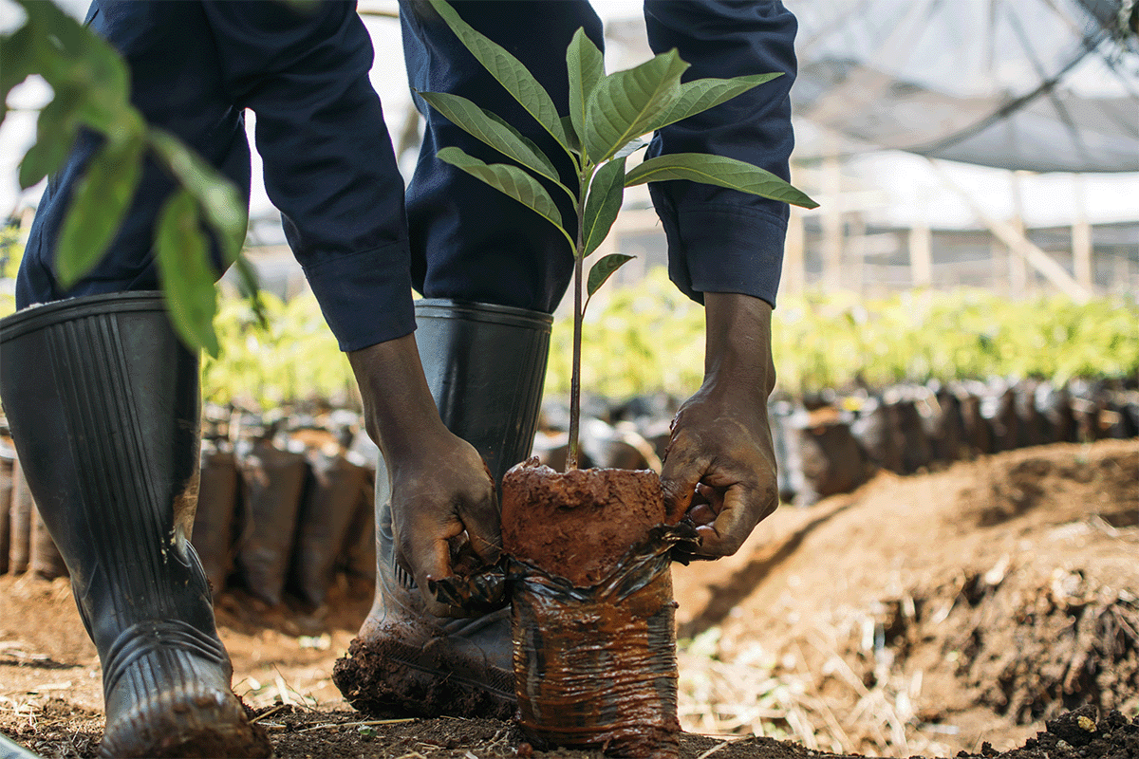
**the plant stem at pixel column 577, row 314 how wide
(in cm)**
0.7 cm.

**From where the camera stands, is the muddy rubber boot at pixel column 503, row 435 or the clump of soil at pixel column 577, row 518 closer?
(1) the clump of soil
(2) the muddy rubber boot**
1

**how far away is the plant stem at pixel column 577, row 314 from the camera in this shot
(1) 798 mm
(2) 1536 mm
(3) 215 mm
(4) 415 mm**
1

